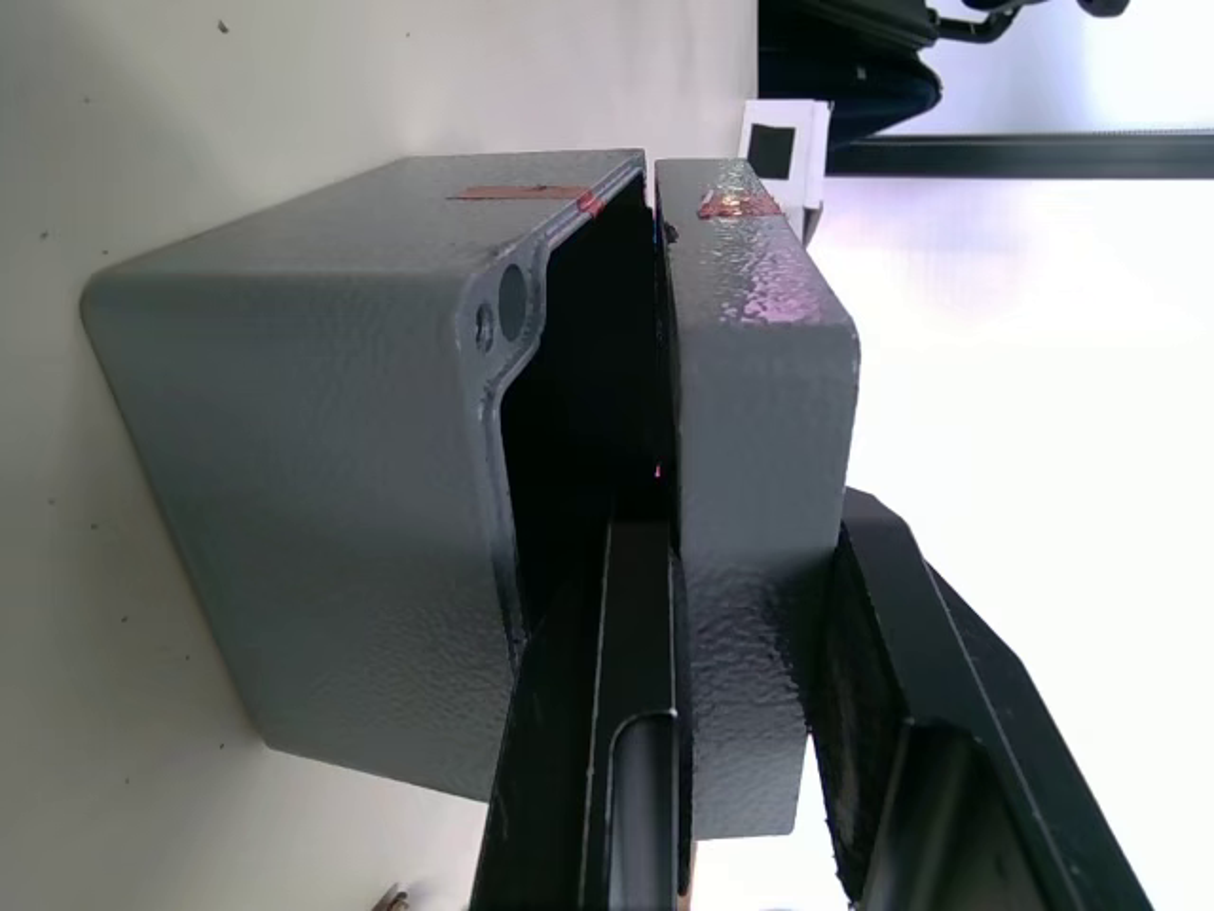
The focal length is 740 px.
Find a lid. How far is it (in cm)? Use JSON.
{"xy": [750, 477], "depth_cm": 7.0}
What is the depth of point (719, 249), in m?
0.092
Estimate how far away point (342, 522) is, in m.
0.079
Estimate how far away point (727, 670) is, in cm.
8.1
